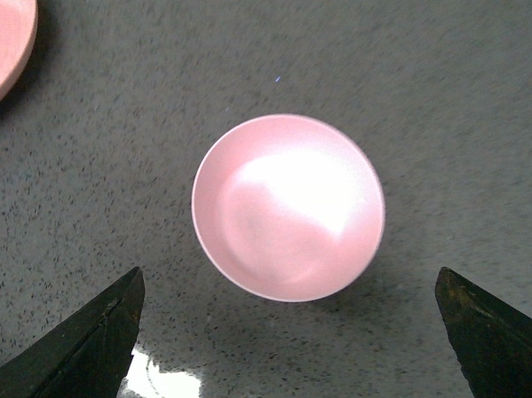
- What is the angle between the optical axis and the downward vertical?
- 19 degrees
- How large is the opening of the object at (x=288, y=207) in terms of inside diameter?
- 4.5 inches
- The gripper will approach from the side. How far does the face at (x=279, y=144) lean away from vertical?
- 28 degrees
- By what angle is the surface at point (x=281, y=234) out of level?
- 3 degrees
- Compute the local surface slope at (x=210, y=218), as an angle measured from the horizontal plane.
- 63 degrees
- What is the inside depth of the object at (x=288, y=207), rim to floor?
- 1.7 inches
